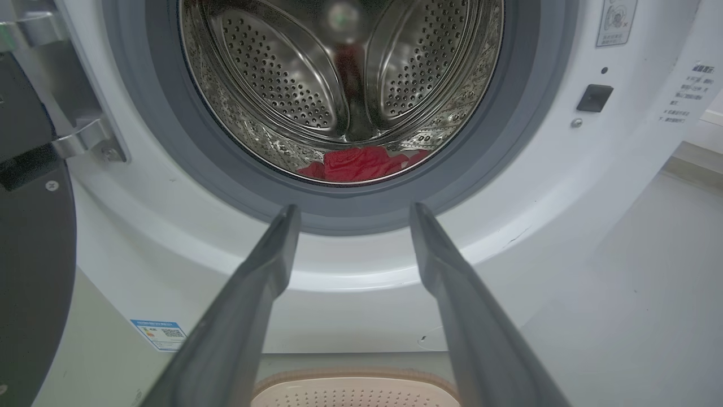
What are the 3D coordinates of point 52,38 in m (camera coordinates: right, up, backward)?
(-0.210, 0.109, -0.177)

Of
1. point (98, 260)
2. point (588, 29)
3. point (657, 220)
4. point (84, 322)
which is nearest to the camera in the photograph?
point (588, 29)

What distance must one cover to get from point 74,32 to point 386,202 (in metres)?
0.293

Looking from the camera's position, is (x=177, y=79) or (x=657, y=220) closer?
(x=177, y=79)

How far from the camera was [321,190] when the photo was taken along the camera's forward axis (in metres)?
0.359

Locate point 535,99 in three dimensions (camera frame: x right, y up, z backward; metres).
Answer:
(0.144, 0.080, -0.224)

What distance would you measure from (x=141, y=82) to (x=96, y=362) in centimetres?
54.9

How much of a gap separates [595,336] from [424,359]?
0.372 metres

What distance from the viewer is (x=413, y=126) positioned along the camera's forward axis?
62.9cm

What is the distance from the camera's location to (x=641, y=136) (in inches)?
8.94

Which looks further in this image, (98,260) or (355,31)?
(355,31)

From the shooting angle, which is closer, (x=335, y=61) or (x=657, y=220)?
(x=335, y=61)

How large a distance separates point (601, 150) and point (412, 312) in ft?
0.960

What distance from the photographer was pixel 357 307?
0.381 metres

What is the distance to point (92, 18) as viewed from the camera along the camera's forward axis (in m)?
0.180

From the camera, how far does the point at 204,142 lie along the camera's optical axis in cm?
26.4

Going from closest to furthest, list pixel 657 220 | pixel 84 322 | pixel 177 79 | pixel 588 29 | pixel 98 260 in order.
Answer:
1. pixel 588 29
2. pixel 177 79
3. pixel 98 260
4. pixel 84 322
5. pixel 657 220

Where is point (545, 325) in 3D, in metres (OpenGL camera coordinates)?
(0.389, -0.269, -0.573)

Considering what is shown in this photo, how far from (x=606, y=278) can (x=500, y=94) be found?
702 mm

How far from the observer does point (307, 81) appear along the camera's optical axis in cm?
58.7

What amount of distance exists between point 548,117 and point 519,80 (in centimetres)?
4.3

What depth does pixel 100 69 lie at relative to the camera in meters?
0.200

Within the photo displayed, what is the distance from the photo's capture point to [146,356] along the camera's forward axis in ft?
1.582
